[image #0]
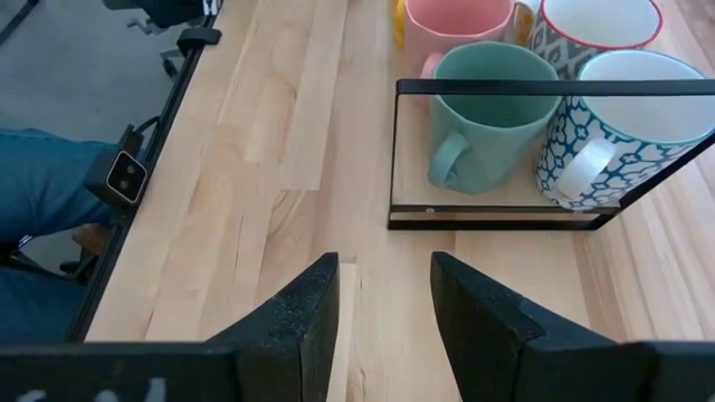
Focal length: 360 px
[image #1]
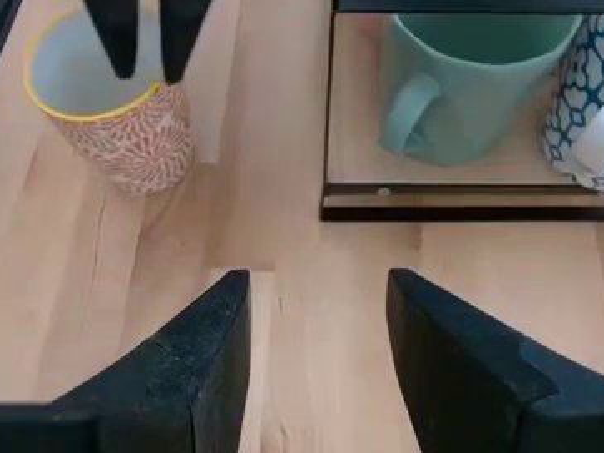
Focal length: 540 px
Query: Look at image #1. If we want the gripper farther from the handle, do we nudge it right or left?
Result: left
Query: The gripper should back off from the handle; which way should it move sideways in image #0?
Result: left
